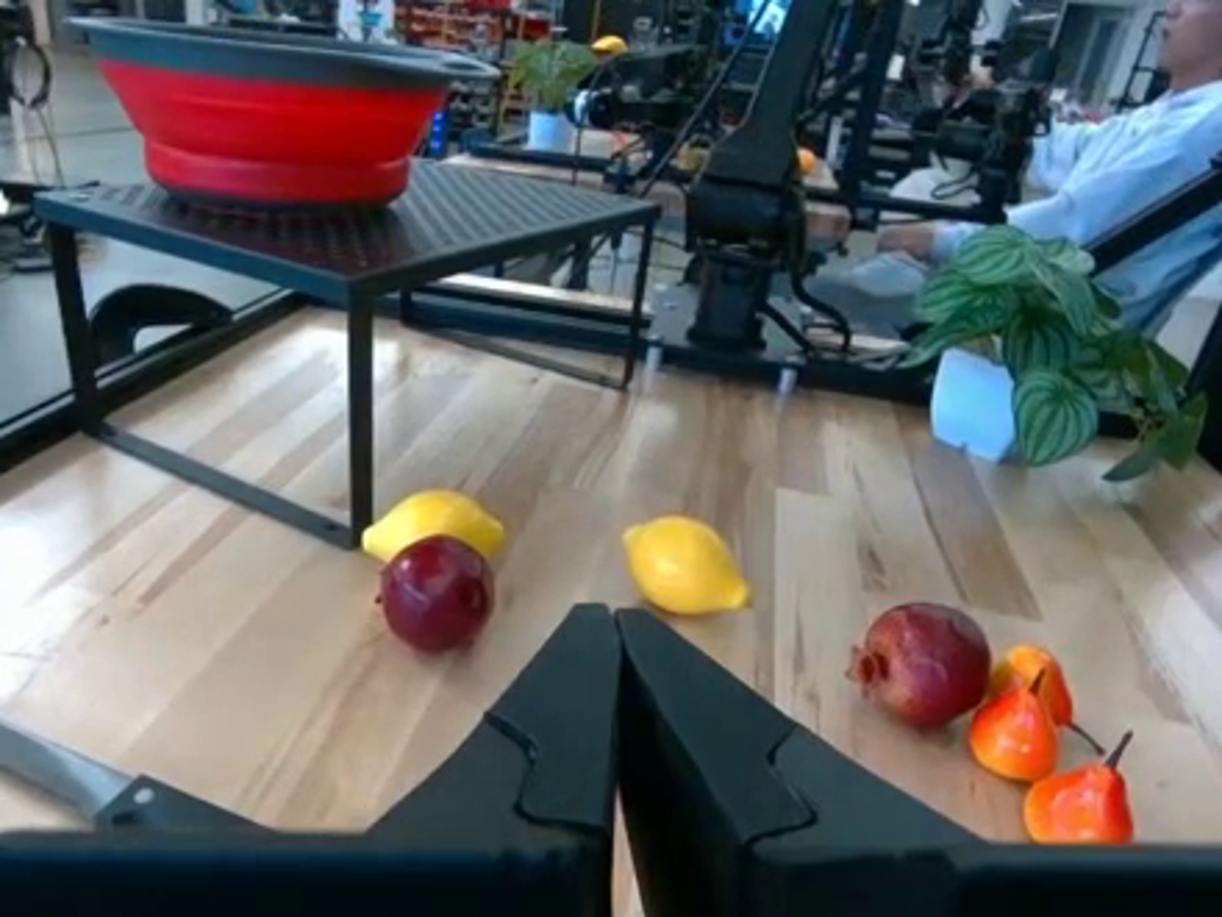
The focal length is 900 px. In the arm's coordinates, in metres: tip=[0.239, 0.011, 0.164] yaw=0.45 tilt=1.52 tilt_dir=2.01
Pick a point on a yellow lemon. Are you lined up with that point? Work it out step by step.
Yellow lemon: at (679, 557)
Where the gripper would land if lowered vertically: below the image
Gap right in the image ≈ 0.072 m
Gap up in the image ≈ 0.278 m
Image right, in the arm's axes = (cos(yaw), sin(yaw)) = (cos(0.45), sin(0.45)) = (0.900, 0.435)
Image up, in the arm's axes = (-sin(yaw), cos(yaw)) = (-0.435, 0.900)
Move = gap right * image right + gap up * image up = 0.072 * (0.900, 0.435) + 0.278 * (-0.435, 0.900) = (-0.056, 0.282) m
New position = tip + move = (0.239, 0.011) + (-0.056, 0.282) = (0.183, 0.293) m
Distance to move = sqrt((-0.056)^2 + 0.282^2) = 0.288 m
Lined up (within 0.02 m)? 0.288 >= 0.02, so no
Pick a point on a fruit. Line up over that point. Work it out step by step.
Fruit: at (920, 668)
Where the gripper would land if lowered vertically: below the image
Gap right in the image ≈ 0.160 m
Gap up in the image ≈ 0.208 m
Image right, in the arm's axes = (cos(yaw), sin(yaw)) = (cos(0.45), sin(0.45)) = (0.900, 0.435)
Image up, in the arm's axes = (-sin(yaw), cos(yaw)) = (-0.435, 0.900)
Move = gap right * image right + gap up * image up = 0.160 * (0.900, 0.435) + 0.208 * (-0.435, 0.900) = (0.054, 0.257) m
New position = tip + move = (0.239, 0.011) + (0.054, 0.257) = (0.293, 0.268) m
Distance to move = sqrt(0.054^2 + 0.257^2) = 0.263 m
Already lined up (within 0.02 m)? 0.263 >= 0.02, so no
